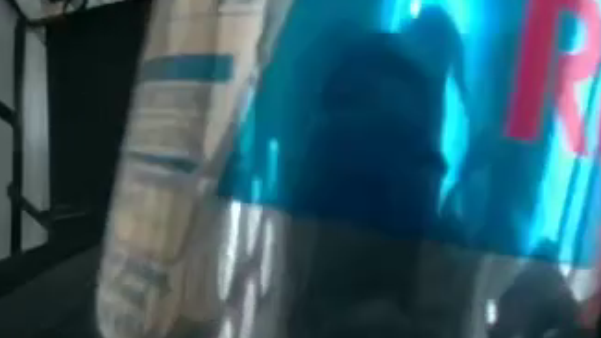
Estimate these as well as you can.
How far from the camera would you say the point at 461,120 is? Answer in inches. Just the number. 2.3
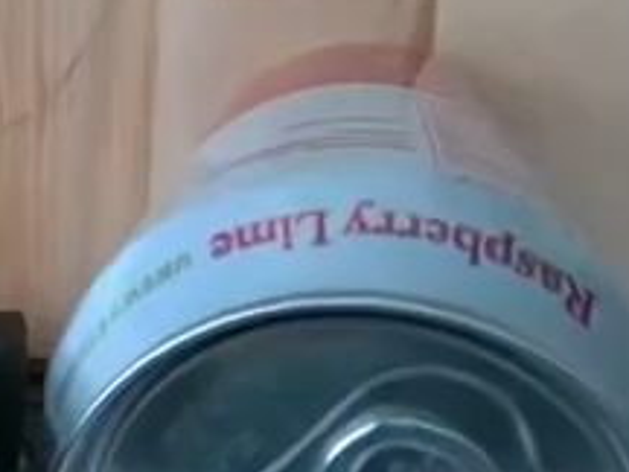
How far from the camera would you say the point at 522,441 is? Answer in inches. Just the number. 3.4
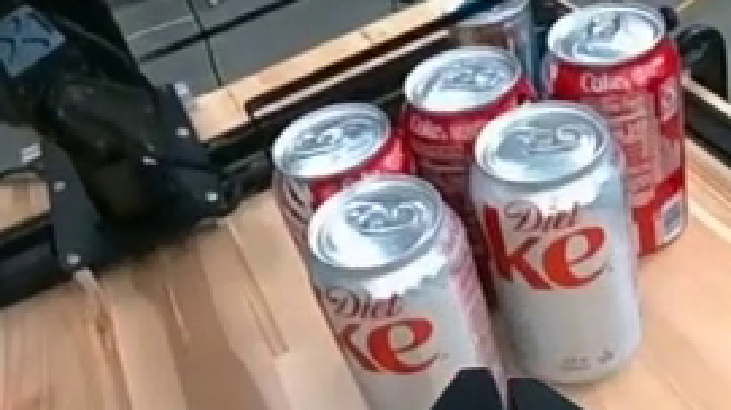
How far from the camera would you say the point at 319,28 is? Answer in inches. Just the number. 109.2
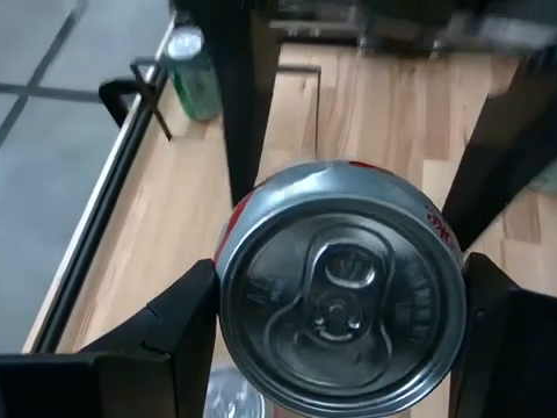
How far from the camera would you say the point at 555,336 is? Answer in inches. Just the number. 2.5
